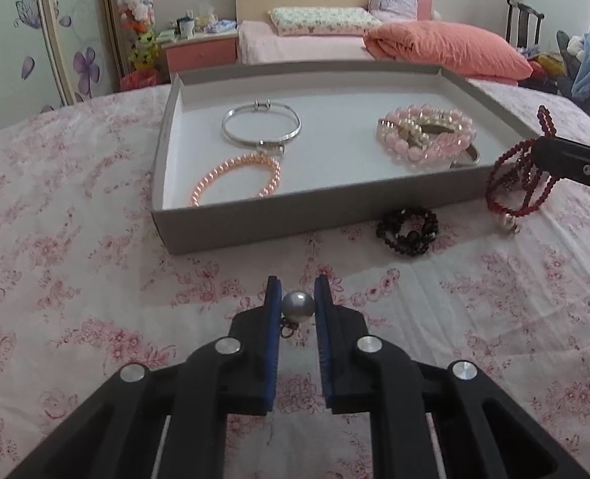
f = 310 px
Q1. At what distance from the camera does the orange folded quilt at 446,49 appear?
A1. Roughly 949 millimetres.

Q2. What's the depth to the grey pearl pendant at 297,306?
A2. Maybe 117 millimetres.

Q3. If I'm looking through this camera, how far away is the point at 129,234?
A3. Looks like 179 millimetres.

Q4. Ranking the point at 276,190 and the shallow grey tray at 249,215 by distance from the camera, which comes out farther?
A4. The point at 276,190 is farther.

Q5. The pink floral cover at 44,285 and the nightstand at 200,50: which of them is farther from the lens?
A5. The nightstand is further away.

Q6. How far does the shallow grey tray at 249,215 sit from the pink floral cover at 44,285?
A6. Close to 141 millimetres.

